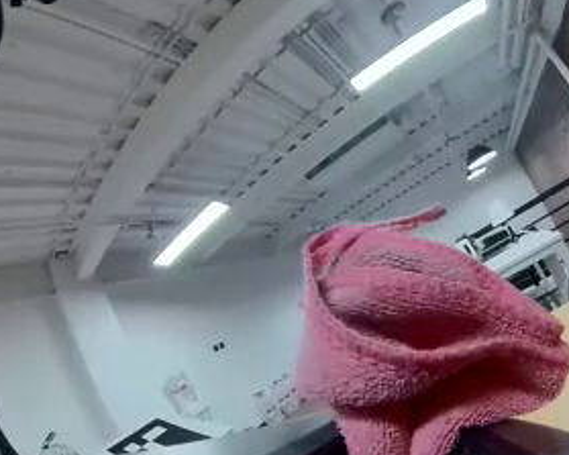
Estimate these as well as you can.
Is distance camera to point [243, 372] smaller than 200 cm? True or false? false
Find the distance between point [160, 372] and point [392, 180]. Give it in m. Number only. 4.47
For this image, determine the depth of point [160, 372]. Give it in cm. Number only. 375
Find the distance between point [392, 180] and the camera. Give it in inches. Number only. 199
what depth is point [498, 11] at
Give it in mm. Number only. 2259
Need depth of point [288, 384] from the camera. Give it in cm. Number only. 483
